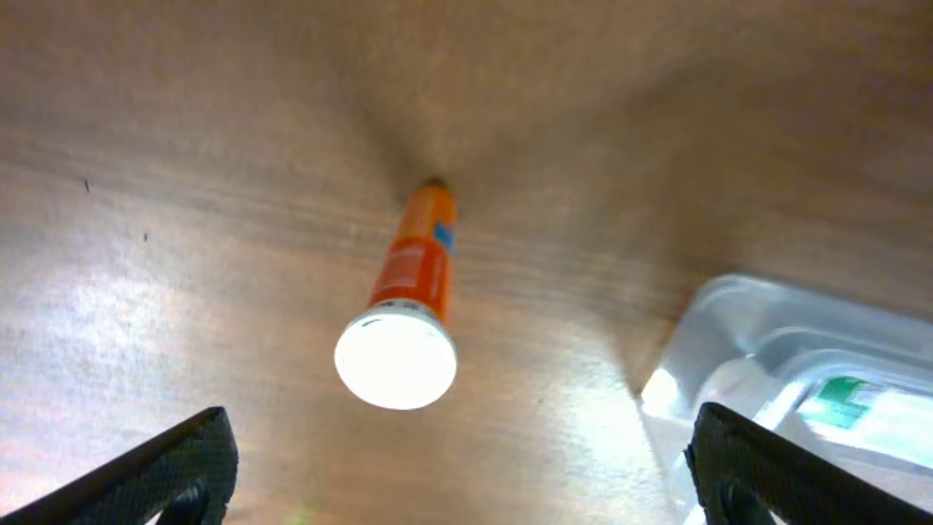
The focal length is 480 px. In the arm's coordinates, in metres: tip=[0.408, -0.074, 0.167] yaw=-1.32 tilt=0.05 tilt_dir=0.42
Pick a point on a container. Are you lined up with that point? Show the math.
Container: pixel (397, 352)
Going straight down, the gripper lands at: (470, 194)
Gap right in the image ≈ -0.020 m
Gap up in the image ≈ -0.008 m
Image right, in the arm's axes = (cos(yaw), sin(yaw)) = (cos(-1.32), sin(-1.32)) = (0.248, -0.969)
Image up, in the arm's axes = (-sin(yaw), cos(yaw)) = (0.969, 0.248)
Move = gap right × image right + gap up × image up = -0.020 × (0.248, -0.969) + (-0.008) × (0.969, 0.248) = (-0.013, 0.017) m
Goal = tip + move = (0.408, -0.074) + (-0.013, 0.017) = (0.395, -0.057) m
Distance to move = √((-0.013)² + 0.017²) = 0.021 m
Lined up (within 0.02 m)? 0.021 ≥ 0.02, so no
